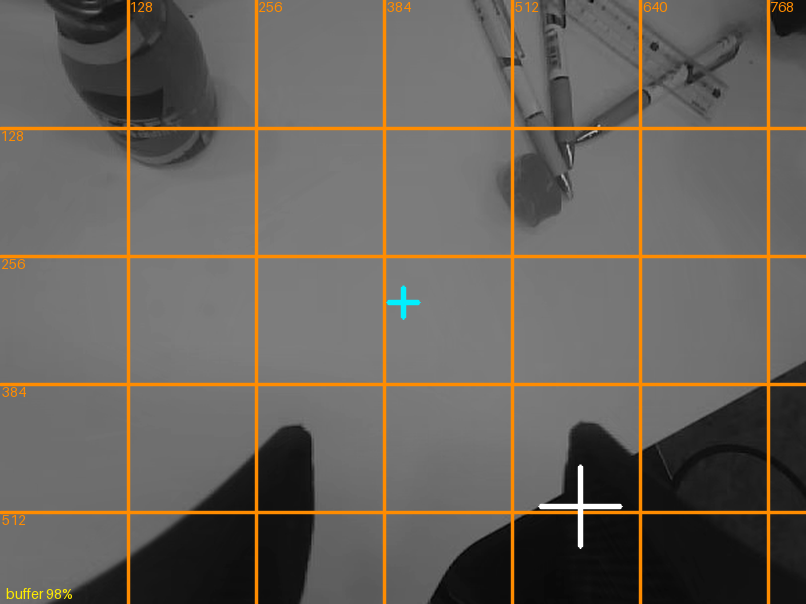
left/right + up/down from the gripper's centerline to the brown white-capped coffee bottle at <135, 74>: 120 millimetres to the left, then 62 millimetres up
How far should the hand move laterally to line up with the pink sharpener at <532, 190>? 53 millimetres to the right
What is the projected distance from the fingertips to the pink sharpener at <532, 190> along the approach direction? 258 millimetres
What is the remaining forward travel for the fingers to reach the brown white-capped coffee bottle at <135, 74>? 175 millimetres
